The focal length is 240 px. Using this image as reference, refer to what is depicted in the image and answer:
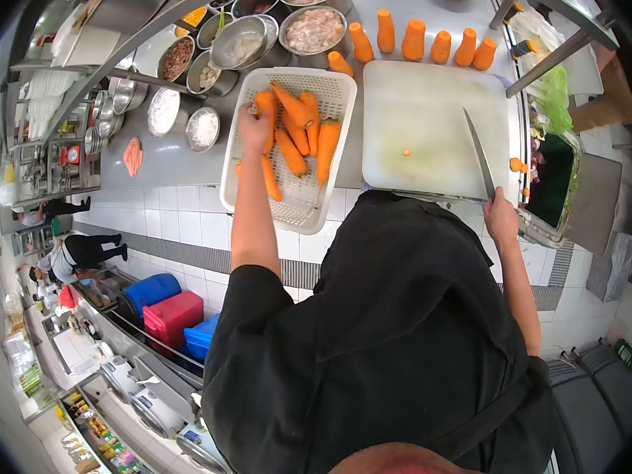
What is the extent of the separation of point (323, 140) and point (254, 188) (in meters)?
0.23

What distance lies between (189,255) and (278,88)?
6.884ft

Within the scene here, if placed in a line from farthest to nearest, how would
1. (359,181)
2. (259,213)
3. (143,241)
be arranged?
(143,241) > (359,181) > (259,213)

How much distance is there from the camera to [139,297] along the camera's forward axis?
1.89 metres

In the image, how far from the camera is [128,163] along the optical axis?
2.862 feet

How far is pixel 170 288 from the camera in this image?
2.06 metres

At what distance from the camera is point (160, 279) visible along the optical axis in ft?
7.18

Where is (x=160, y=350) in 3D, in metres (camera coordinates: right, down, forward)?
(-1.280, 0.934, 1.533)

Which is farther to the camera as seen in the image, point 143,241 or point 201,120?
point 143,241

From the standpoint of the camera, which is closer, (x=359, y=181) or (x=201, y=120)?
(x=359, y=181)

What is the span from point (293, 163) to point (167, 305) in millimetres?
1921

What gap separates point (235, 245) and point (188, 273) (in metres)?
2.17

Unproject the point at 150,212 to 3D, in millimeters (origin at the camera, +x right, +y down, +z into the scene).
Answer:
(-1844, -271, 2238)

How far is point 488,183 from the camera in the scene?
18.29 inches

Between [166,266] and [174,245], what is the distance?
317 millimetres

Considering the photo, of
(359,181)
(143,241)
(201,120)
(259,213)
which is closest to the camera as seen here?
(259,213)

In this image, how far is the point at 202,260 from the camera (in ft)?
7.02

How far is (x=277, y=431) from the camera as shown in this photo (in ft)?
0.51

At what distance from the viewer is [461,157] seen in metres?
0.50

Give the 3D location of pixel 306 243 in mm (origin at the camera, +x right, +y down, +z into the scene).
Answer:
(-69, 43, 1697)

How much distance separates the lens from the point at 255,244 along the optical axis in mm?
437

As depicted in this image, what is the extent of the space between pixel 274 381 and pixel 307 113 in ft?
1.79
